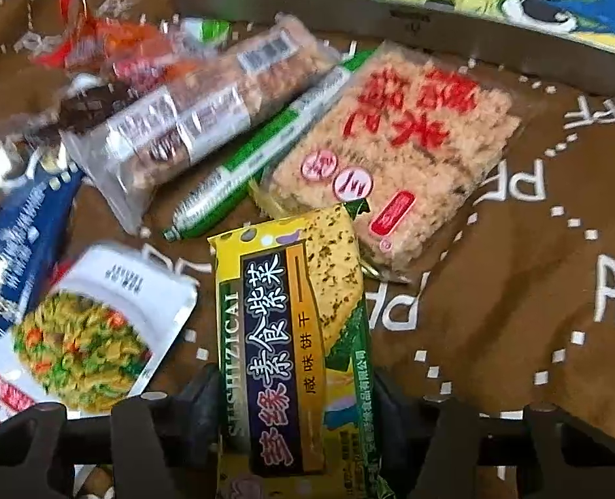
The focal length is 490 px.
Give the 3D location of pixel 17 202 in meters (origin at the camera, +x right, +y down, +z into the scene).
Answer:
(-0.143, -0.024, 0.210)

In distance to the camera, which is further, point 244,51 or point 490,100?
point 244,51

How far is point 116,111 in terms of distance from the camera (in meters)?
0.223

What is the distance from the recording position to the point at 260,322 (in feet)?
0.430

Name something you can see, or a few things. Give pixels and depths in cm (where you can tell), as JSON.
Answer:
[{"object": "rice-cake pack", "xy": [395, 157], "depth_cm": 18.8}, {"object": "clear-wrapped bar", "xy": [199, 124]}, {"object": "yellow cracker packet", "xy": [297, 353], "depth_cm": 12.5}]

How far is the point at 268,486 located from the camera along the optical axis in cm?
11.3

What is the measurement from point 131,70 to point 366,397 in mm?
219

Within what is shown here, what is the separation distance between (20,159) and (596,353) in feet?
0.886

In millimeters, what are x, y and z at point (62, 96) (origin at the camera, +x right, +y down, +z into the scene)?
(-136, -86, 238)

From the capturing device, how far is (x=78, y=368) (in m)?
0.159

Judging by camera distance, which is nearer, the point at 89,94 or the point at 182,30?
the point at 89,94

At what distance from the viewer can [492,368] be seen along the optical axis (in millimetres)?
153

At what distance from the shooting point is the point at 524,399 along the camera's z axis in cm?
14.5

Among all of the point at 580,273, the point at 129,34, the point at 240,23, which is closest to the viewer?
the point at 580,273

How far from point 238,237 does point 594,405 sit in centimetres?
12.8

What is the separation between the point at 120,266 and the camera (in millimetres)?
182

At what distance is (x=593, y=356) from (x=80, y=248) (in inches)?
8.37

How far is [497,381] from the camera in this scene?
151mm
